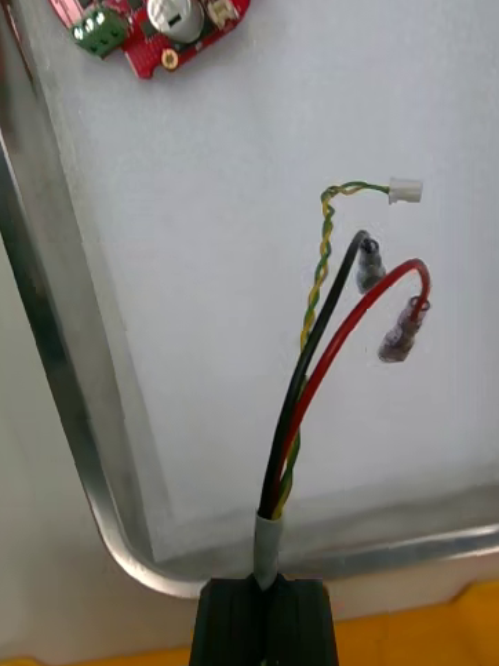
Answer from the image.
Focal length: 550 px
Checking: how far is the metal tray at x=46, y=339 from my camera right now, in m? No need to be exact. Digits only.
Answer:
0.21
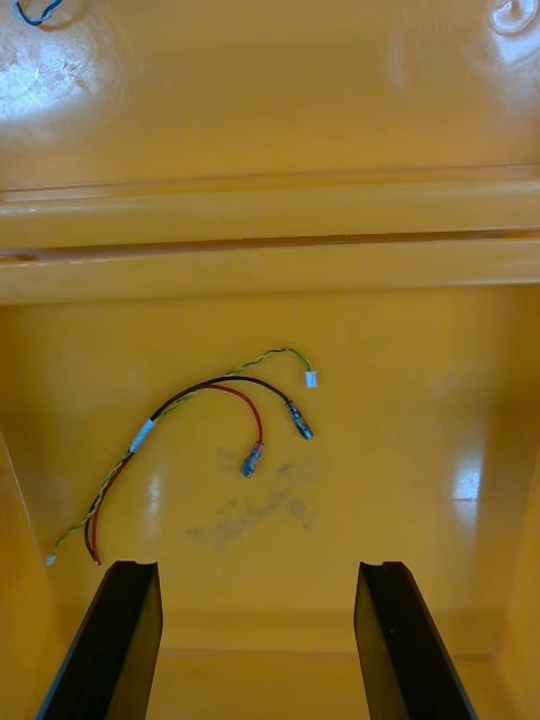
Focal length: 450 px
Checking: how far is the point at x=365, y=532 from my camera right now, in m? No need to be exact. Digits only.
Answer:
0.26
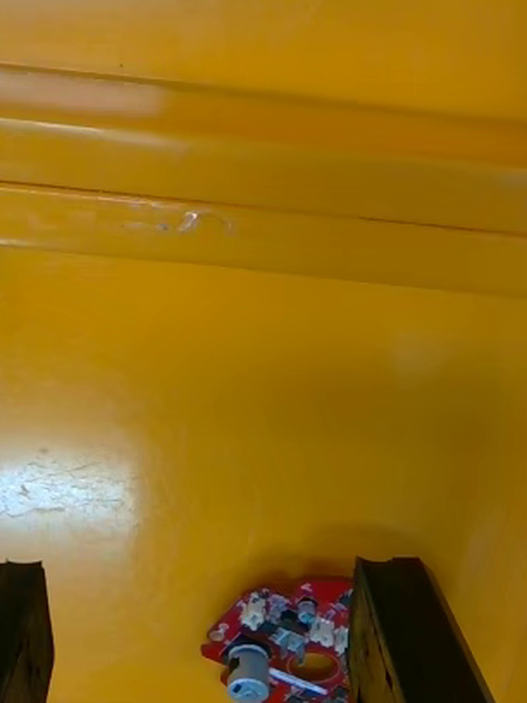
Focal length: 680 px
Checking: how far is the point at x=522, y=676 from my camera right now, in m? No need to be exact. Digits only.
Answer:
0.31
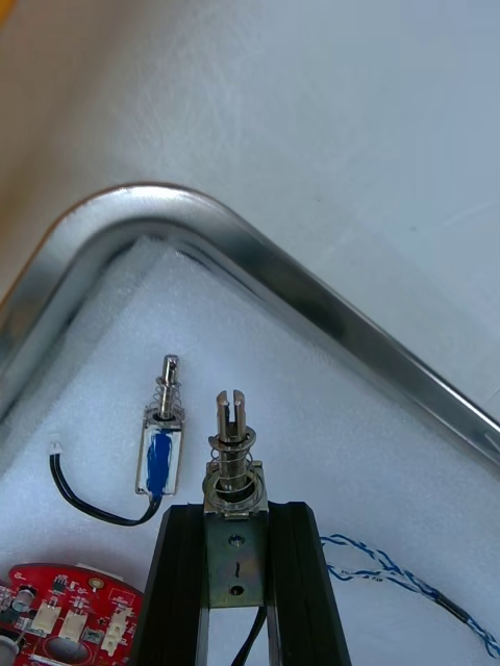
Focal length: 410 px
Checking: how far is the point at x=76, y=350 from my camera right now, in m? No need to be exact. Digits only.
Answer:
0.15
